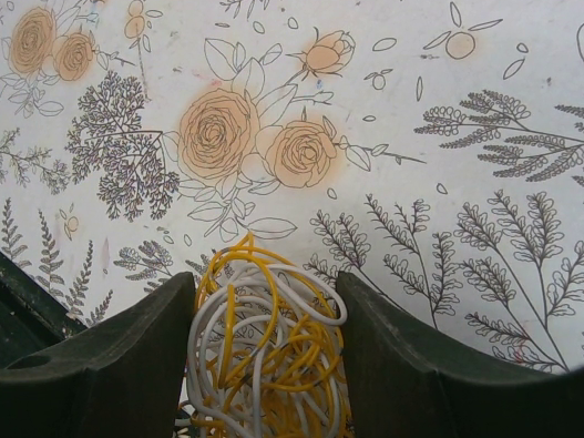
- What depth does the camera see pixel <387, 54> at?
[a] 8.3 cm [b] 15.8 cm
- b
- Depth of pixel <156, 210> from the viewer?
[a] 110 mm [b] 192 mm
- b
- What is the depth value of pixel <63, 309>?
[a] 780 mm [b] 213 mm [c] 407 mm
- b
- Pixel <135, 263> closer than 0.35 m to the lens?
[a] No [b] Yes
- b
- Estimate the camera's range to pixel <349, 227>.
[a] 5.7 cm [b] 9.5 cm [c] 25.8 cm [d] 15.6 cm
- d
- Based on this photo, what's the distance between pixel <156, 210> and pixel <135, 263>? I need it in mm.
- 26 mm
